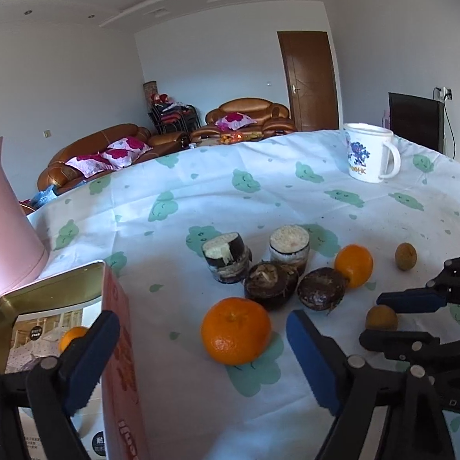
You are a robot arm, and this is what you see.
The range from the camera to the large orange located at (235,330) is 13.8 centimetres.
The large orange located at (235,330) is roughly 4.5 centimetres across.
